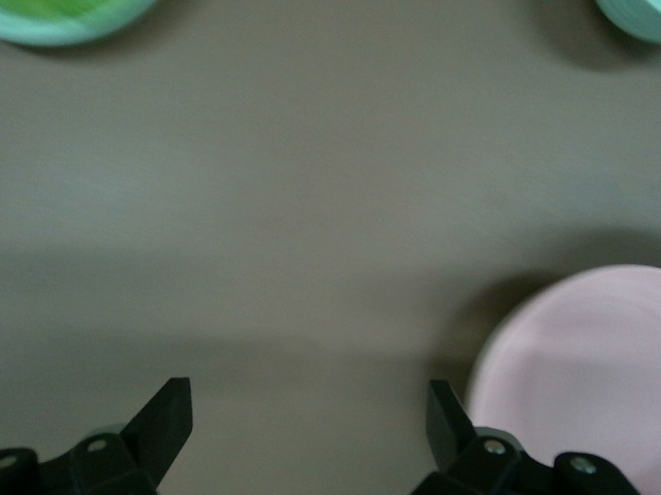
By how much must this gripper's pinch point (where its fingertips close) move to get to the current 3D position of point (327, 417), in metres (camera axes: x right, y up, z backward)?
(0.006, -0.055, -0.119)

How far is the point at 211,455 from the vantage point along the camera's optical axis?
0.281 metres

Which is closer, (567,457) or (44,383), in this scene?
(567,457)

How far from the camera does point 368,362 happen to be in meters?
0.284

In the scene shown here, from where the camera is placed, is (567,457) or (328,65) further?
(328,65)

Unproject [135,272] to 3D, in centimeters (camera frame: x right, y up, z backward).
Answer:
(-13.7, -1.4, -27.6)

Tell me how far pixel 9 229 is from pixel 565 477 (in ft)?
1.105

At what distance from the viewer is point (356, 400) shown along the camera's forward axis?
0.284 metres

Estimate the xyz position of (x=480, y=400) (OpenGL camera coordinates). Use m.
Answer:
(0.098, -0.099, -0.265)

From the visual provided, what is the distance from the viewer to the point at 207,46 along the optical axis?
27.5cm

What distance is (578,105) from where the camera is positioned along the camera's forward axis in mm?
286

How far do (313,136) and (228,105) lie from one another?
6.2 cm

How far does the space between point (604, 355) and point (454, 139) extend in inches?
7.35

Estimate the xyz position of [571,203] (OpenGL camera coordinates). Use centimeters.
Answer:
(17.2, 3.5, -28.8)

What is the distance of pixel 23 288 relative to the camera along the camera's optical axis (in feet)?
0.897

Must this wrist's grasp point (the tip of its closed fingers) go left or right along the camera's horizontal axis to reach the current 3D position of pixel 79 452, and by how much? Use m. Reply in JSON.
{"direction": "left", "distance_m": 0.057}

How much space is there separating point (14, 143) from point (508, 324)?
35.6cm

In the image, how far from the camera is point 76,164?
0.273 metres

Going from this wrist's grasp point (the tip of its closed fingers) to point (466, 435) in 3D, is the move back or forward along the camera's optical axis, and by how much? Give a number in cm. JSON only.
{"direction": "back", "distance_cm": 5.0}

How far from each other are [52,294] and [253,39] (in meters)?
0.225

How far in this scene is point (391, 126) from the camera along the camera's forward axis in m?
0.281

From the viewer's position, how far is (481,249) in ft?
0.937

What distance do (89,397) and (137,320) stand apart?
64 millimetres

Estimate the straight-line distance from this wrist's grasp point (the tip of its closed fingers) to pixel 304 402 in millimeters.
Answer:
127
